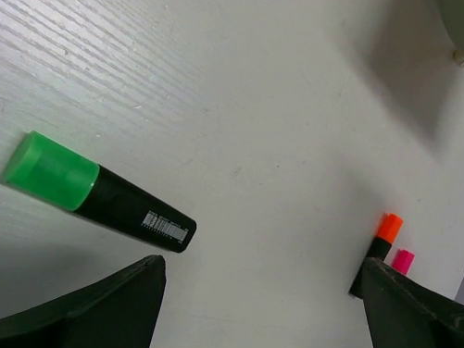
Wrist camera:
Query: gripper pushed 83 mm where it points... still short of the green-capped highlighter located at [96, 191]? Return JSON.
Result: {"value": false}
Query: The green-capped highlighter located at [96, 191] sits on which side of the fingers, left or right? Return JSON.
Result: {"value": "left"}
